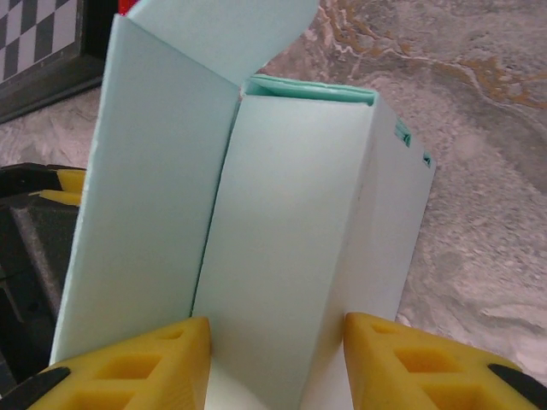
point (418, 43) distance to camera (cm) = 16.7
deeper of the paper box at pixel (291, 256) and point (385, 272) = point (385, 272)
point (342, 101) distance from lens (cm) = 8.0
